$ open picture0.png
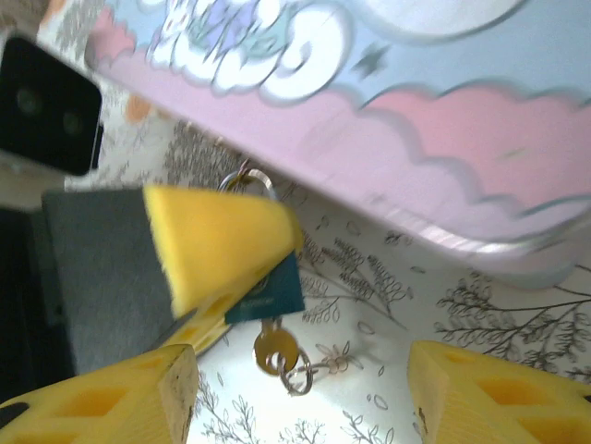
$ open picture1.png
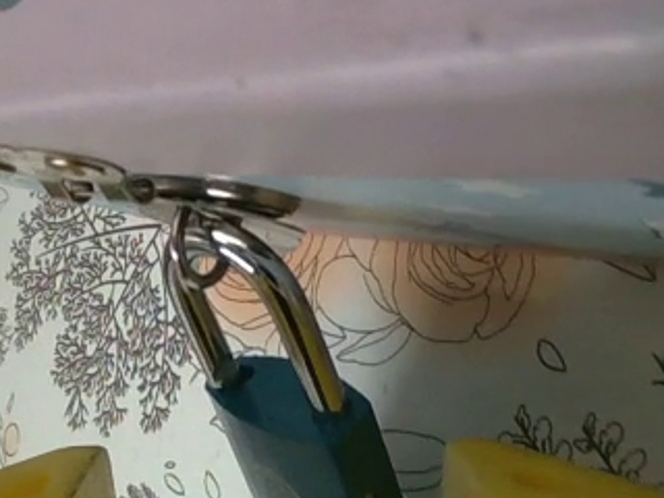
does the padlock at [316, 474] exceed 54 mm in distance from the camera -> Yes.
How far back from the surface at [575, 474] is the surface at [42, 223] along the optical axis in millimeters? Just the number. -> 112
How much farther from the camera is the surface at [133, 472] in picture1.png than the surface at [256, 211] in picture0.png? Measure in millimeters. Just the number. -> 55
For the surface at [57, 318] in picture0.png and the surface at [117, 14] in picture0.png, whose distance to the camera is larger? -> surface at [117, 14] in picture0.png
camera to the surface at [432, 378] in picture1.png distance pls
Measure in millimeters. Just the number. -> 116
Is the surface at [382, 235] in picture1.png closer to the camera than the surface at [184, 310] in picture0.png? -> No.
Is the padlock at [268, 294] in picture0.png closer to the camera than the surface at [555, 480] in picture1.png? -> No.
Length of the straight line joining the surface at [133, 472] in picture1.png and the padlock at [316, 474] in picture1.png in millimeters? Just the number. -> 75
